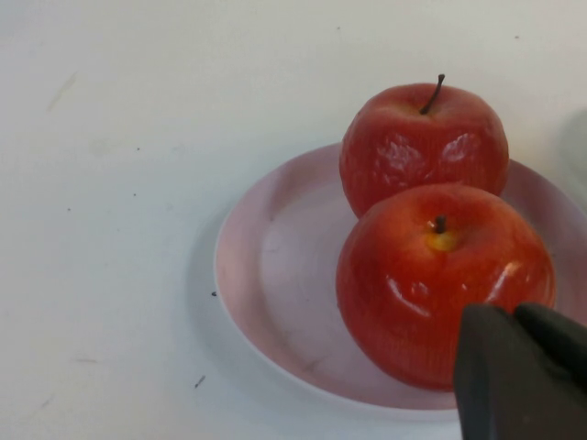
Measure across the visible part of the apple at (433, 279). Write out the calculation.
Real size ≈ 7.8 cm
Endpoints: (357, 342), (516, 211)
Size in pixels = √((516 - 357)² + (342 - 211)²) = 206 px
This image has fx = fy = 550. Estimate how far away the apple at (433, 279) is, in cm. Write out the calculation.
Depth = focal length · real size / size in pixels = 550 · 7.8 / 206 = 20.8 cm
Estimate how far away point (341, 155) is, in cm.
27.2
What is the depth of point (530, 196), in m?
0.30
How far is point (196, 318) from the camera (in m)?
0.28
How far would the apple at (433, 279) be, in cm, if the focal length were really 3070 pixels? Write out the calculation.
Depth = focal length · real size / size in pixels = 3070 · 7.8 / 206 = 116.2 cm
